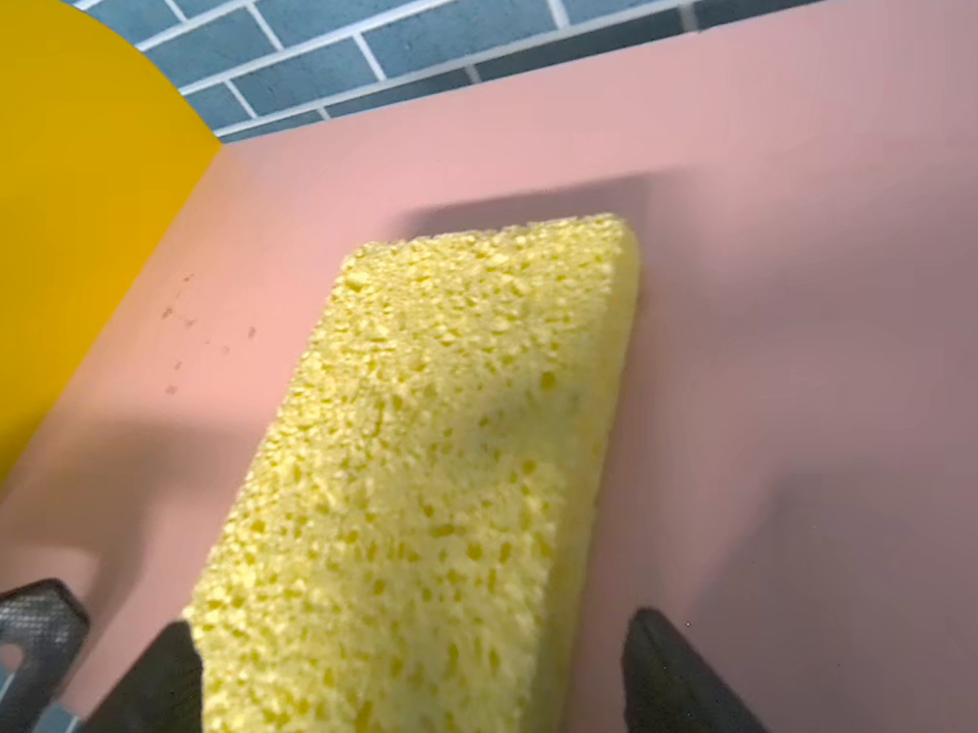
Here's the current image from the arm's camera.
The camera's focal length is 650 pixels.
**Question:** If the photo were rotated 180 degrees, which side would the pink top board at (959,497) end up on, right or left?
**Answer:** left

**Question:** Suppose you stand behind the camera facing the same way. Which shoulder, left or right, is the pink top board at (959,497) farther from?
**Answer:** left

